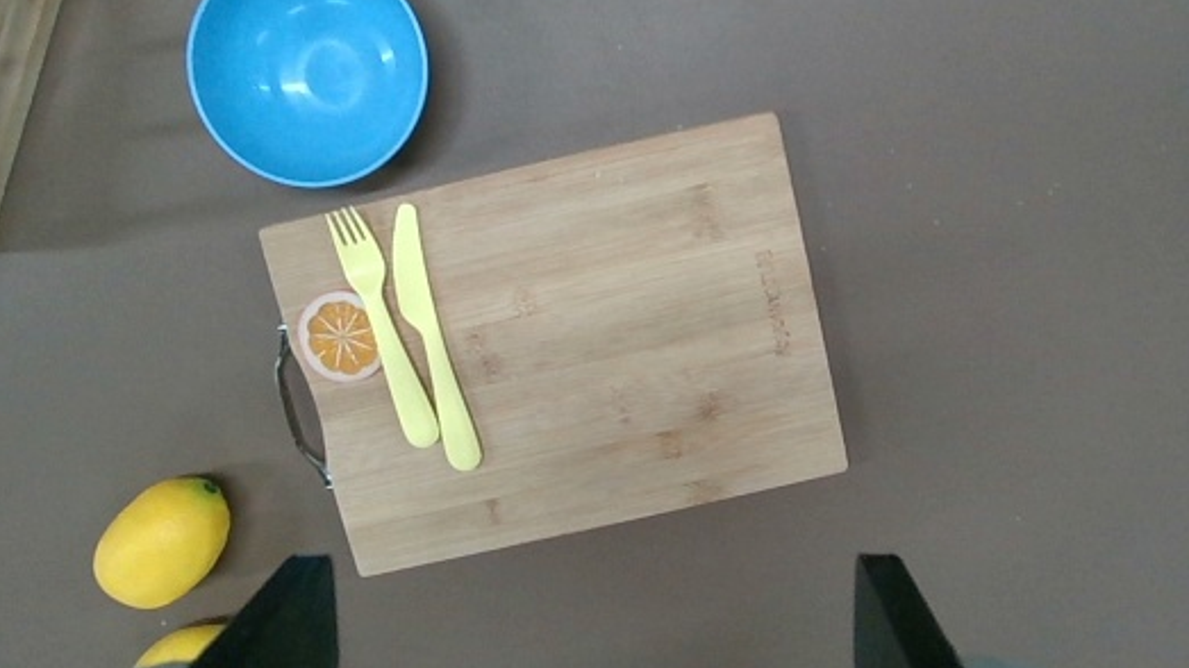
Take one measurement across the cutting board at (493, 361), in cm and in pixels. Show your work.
Real span ≈ 32.4 cm
Endpoints: (313, 401), (813, 291)
Span in pixels = √((813 - 313)² + (401 - 291)²) = 512 px
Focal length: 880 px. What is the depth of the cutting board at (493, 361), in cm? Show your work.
Depth = focal length · real span / span in pixels = 880 · 32.4 / 512 = 55.7 cm
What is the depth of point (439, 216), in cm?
54.5
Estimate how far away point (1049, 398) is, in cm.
58.0
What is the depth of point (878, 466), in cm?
58.3
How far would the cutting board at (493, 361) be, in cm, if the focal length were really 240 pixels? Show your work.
Depth = focal length · real span / span in pixels = 240 · 32.4 / 512 = 15.2 cm
